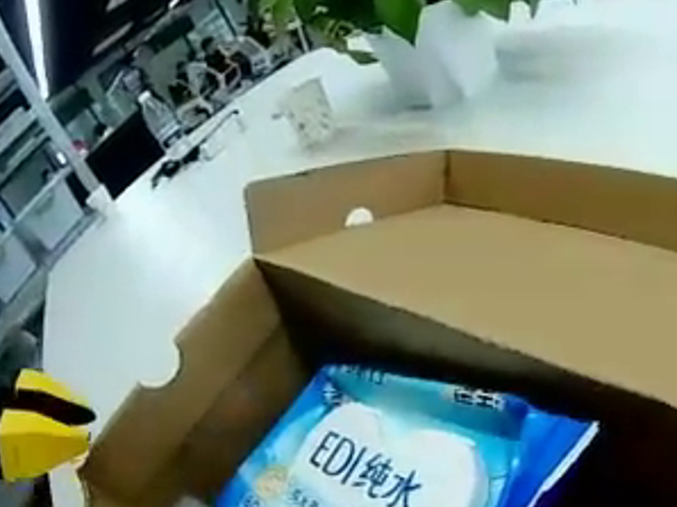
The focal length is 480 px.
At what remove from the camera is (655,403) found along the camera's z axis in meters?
0.09

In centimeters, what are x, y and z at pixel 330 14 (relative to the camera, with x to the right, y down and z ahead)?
(-2.5, -26.7, 49.5)

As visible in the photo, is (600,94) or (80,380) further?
(80,380)

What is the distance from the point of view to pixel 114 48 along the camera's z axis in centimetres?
545.9

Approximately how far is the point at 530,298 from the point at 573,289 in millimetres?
21

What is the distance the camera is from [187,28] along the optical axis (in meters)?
5.75

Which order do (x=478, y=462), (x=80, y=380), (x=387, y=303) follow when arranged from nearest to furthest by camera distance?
(x=478, y=462)
(x=387, y=303)
(x=80, y=380)

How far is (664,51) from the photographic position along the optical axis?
44.9 cm

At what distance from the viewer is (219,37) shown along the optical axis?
588.4 centimetres

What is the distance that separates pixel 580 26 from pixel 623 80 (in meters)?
0.29

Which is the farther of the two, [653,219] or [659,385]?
[653,219]

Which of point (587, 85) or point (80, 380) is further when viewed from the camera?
point (80, 380)

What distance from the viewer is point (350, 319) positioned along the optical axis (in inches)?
7.93

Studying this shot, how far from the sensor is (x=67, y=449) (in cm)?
18.4

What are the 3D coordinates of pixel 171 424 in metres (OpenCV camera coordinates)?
(-0.094, 0.084, 0.235)

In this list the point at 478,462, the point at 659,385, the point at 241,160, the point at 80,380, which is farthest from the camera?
the point at 241,160

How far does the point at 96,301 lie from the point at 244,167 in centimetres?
32.3

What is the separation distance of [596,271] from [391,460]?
115mm

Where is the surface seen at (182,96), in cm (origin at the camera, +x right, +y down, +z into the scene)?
(-198.9, -193.3, 549.9)

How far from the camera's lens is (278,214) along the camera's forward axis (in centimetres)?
26.6

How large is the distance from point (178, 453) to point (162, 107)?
3.336ft

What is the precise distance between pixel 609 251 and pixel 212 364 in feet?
0.70

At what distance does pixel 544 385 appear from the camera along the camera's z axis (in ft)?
0.40
